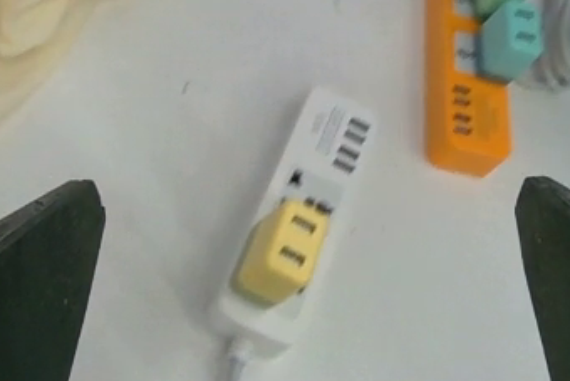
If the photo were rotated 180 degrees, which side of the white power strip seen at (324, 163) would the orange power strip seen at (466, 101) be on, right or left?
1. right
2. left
2. left
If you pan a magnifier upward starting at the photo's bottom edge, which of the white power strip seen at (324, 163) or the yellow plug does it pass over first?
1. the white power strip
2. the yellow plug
2. the yellow plug
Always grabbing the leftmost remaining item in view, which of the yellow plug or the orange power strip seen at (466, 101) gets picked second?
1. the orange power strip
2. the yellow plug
1. the orange power strip
